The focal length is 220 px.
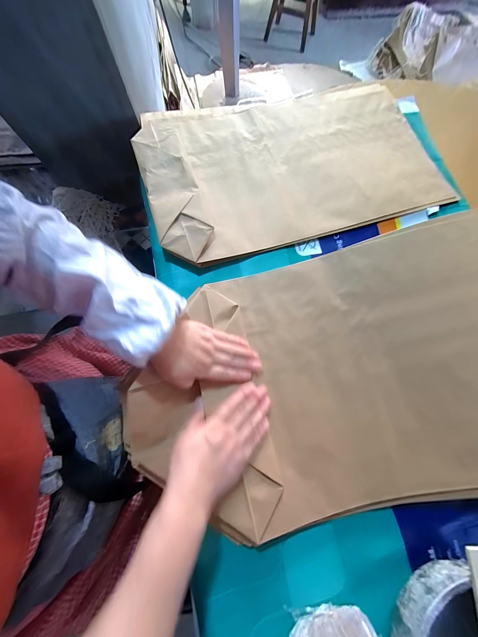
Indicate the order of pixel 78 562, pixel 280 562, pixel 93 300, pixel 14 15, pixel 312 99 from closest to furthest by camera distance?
pixel 93 300
pixel 78 562
pixel 280 562
pixel 14 15
pixel 312 99

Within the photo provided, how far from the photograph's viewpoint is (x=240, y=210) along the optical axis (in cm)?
43.7

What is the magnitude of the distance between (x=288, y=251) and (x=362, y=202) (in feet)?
0.629

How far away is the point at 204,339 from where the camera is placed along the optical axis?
316 mm

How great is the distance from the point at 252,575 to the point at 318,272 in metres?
0.439

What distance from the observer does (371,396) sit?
1.082ft

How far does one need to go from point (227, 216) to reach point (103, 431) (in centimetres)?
40.6

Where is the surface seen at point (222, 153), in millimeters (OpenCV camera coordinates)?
(-36, -356, 485)

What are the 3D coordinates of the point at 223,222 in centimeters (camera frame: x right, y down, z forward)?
(-3.0, -18.3, 42.8)

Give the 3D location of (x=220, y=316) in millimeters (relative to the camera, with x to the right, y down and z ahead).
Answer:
(-29, -3, 359)

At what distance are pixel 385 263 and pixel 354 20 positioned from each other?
2447 mm

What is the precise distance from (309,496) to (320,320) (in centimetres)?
24.6

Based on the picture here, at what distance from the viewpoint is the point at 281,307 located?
36.4 cm

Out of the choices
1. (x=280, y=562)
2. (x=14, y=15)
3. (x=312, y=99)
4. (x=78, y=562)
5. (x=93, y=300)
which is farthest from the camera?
(x=312, y=99)

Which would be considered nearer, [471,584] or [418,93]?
[471,584]

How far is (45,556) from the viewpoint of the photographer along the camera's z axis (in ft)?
0.774

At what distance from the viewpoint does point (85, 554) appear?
282mm

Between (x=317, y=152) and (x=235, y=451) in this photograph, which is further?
(x=317, y=152)

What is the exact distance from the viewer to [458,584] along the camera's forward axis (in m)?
0.249

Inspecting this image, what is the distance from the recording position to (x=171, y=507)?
0.241 m

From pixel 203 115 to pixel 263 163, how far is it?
0.200m

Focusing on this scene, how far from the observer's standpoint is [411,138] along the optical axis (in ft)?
1.694

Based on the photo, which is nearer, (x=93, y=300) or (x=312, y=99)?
(x=93, y=300)
